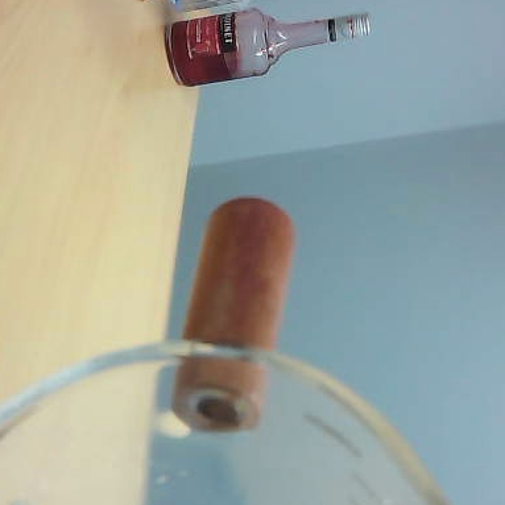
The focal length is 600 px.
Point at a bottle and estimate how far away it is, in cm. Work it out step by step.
Position in the image: (220, 48)
Edge pixels: (167, 56), (368, 24)
Size in pixels = √((368 - 167)² + (56 - 24)²) = 204 px
Physical size ≈ 27.3 cm
Depth = focal length × physical size / size in pixels = 600 × 27.3 / 204 = 80.3 cm
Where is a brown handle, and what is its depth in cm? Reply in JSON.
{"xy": [237, 301], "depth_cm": 10.0}
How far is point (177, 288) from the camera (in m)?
2.050
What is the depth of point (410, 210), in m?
1.945
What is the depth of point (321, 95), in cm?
201.9
